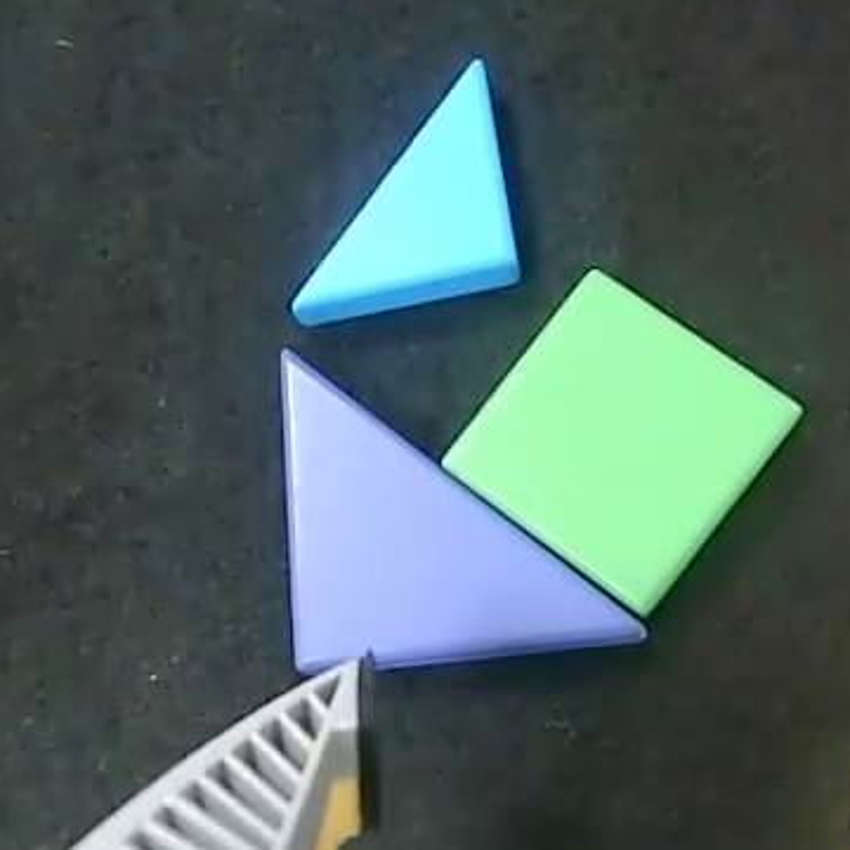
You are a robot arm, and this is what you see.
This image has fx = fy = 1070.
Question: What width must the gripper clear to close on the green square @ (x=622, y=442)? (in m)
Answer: roughly 0.034m

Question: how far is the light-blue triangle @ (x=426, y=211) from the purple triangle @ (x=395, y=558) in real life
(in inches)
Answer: roughly 2.0in

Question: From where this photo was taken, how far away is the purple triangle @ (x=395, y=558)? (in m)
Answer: roughly 0.142m

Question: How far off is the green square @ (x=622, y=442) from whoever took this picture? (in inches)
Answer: roughly 5.5in

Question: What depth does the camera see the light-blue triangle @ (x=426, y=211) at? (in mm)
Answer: roughly 155mm

